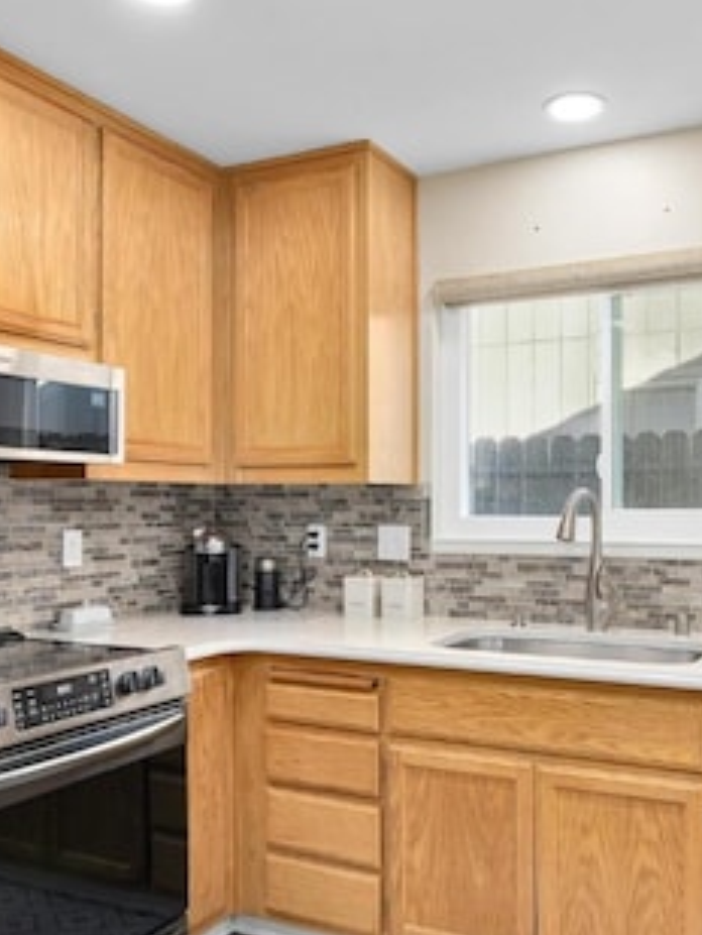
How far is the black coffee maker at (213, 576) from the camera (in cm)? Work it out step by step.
Edge pixels: (208, 526), (208, 616)
True size: about 30.7 cm
Apparent size = 616 - 526 = 90 px
Focal length: about 940 px
Depth = focal length * true size / apparent size = 940 * 30.7 / 90 = 320.6 cm
